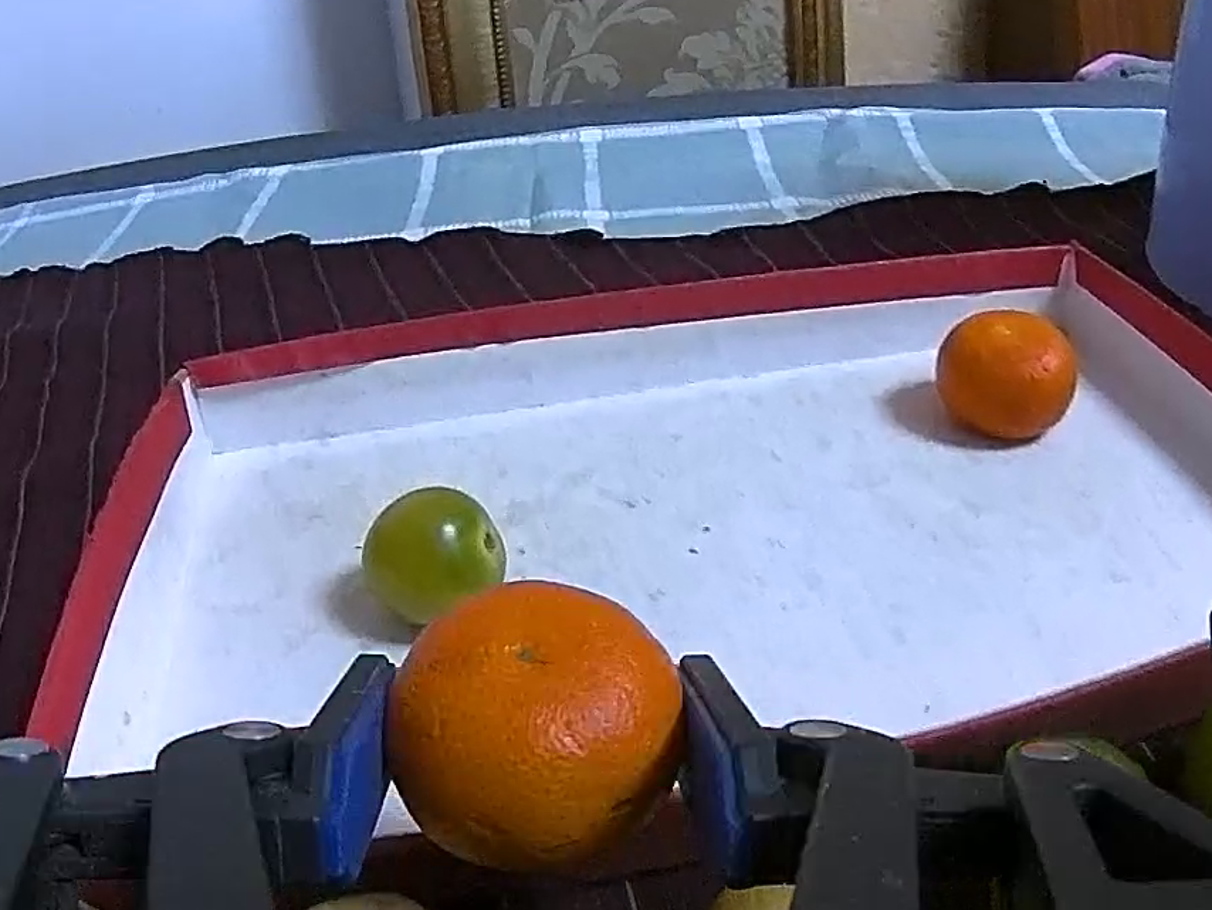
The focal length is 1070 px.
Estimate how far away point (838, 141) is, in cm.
55.2
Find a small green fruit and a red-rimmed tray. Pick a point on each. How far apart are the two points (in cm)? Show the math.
Small green fruit: at (433, 552), depth ≈ 24.8 cm
Red-rimmed tray: at (118, 503), depth ≈ 26.5 cm
Offset in the image plane ≈ 8.6 cm
Depth offset = 26.5 - 24.8 = 1.7 cm
Total distance = √(offset in the image plane² + depth offset²) = √(8.6² + 1.7²) = 8.8 cm
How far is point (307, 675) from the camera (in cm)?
25.1
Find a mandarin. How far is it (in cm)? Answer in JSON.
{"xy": [537, 723], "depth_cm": 12.5}
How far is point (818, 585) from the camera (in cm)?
26.0
